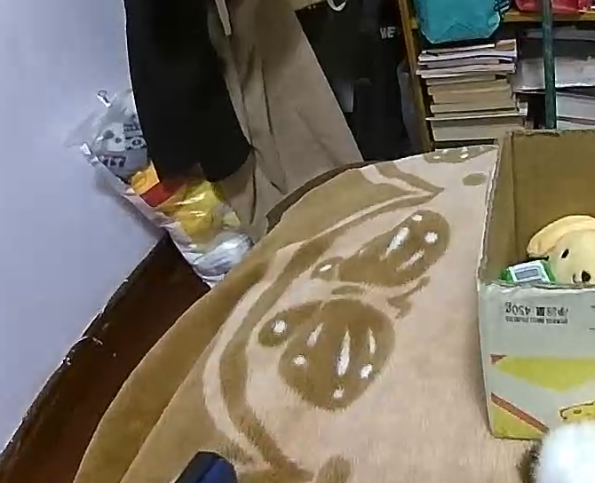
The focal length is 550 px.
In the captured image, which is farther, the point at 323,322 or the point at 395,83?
the point at 395,83

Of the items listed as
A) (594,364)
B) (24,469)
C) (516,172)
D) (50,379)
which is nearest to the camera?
(594,364)

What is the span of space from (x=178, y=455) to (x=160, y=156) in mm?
772

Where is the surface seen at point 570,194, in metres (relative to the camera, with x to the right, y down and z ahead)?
(0.167, -0.032, 0.311)

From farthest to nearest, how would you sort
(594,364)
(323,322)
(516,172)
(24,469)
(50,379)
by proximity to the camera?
(50,379) > (24,469) > (323,322) > (516,172) > (594,364)

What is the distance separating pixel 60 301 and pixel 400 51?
0.878m

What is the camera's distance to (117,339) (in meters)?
1.202

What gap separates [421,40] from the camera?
3.398ft

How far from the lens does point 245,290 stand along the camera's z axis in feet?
1.619

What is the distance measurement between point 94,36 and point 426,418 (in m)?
1.082

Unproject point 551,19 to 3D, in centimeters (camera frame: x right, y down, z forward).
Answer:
(44.5, -43.3, 89.0)

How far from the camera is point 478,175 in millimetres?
497

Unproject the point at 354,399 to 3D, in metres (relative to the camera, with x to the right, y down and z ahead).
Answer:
(0.034, 0.098, 0.333)

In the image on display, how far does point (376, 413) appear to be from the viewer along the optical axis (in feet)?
1.039

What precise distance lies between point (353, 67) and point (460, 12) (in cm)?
28.3

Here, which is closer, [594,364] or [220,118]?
[594,364]

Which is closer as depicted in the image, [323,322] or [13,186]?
[323,322]

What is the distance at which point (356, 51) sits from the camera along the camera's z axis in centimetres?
113.7

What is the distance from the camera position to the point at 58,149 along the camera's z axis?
1049 mm

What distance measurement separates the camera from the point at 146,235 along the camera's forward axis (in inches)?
50.81

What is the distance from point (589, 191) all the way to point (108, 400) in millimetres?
1105

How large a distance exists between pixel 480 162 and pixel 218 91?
629 mm

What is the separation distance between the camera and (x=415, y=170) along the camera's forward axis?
1.848ft
